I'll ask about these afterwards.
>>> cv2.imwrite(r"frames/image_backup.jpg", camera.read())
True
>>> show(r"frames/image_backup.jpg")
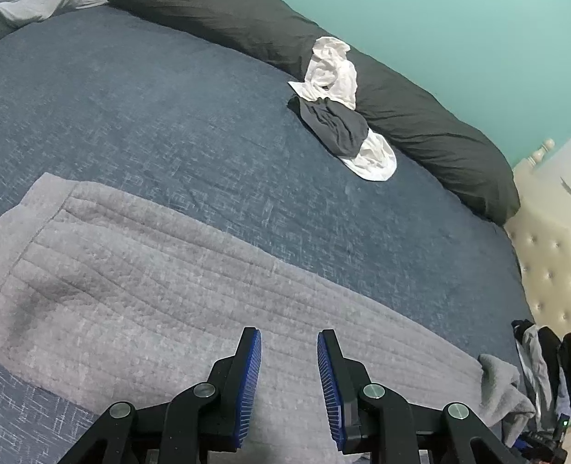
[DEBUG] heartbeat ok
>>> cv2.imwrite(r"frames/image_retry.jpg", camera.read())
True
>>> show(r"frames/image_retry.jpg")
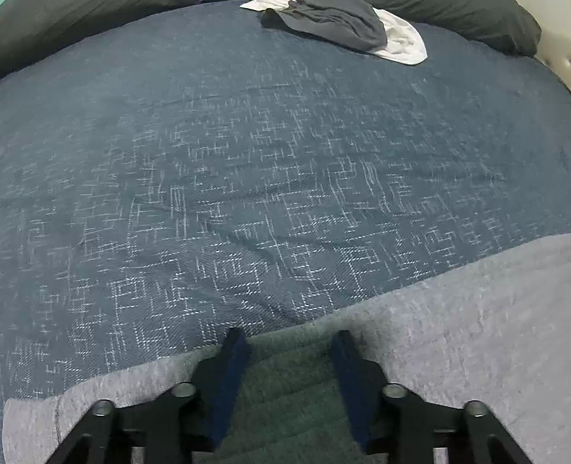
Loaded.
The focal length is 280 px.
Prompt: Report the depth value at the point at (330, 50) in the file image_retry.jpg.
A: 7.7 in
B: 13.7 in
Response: B

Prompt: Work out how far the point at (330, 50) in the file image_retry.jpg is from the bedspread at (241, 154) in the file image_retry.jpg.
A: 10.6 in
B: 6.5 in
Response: A

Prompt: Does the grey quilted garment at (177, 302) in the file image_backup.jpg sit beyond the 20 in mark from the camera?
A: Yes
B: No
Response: B

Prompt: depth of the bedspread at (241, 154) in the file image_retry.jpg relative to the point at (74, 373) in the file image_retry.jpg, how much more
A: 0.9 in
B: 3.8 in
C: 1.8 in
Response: B

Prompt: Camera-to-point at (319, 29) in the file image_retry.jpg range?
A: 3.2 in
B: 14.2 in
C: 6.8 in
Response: B

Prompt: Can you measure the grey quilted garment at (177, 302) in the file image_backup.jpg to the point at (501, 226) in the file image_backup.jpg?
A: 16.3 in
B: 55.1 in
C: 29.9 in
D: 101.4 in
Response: B

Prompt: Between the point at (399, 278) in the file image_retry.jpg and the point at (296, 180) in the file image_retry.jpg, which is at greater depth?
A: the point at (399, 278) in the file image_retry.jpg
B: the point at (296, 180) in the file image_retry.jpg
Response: B

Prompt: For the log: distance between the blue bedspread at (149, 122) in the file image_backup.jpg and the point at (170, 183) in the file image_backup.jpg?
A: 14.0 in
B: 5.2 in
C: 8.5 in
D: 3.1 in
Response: B

